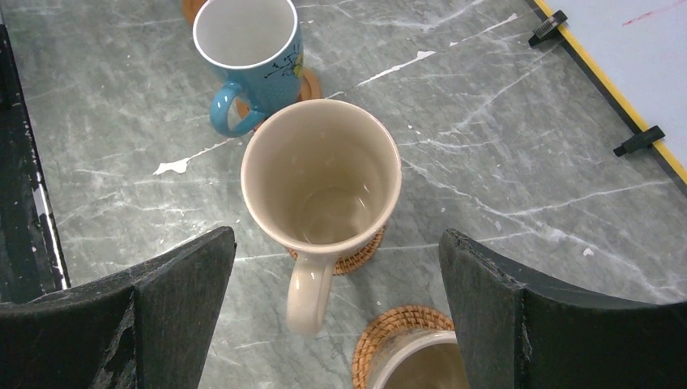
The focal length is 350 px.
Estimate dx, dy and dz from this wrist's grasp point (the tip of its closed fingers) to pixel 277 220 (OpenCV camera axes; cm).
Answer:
(-4.2, -0.1, 8.4)

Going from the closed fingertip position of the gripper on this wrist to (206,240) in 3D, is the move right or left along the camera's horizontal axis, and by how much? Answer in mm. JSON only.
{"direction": "left", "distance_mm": 46}

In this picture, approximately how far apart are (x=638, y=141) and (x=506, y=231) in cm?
15.5

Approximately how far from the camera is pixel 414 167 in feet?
1.168

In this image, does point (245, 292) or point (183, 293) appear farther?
point (245, 292)

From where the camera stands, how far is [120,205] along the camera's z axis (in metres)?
0.346

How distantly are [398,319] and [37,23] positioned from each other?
52.4 centimetres

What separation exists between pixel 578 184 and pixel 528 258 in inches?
3.72

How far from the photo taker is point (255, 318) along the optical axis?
315mm

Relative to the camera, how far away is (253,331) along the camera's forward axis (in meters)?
0.312

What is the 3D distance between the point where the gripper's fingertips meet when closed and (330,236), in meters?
0.176

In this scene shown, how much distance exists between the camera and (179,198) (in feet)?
1.140

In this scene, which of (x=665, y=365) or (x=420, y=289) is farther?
(x=420, y=289)

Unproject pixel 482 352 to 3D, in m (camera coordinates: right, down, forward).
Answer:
(0.038, 0.046, 0.101)

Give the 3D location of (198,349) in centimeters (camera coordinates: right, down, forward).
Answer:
(-5.0, 5.2, 11.6)

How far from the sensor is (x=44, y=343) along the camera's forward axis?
0.059m

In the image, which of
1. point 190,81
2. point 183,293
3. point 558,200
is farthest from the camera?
point 190,81

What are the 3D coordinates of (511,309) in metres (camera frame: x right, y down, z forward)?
(0.038, 0.027, 0.082)

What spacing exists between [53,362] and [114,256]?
32.2 cm

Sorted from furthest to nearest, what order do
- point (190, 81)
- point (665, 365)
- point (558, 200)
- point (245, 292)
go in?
point (190, 81) > point (558, 200) > point (245, 292) > point (665, 365)

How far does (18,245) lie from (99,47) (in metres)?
0.229

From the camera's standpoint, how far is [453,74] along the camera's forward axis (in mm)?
386

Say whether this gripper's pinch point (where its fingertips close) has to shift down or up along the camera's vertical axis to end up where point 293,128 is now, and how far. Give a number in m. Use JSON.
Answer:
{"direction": "up", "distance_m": 0.059}

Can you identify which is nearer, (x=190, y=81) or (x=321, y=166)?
(x=321, y=166)

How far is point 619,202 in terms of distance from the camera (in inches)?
13.55

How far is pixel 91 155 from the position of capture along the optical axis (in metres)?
0.361

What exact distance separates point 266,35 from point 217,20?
4.6 cm
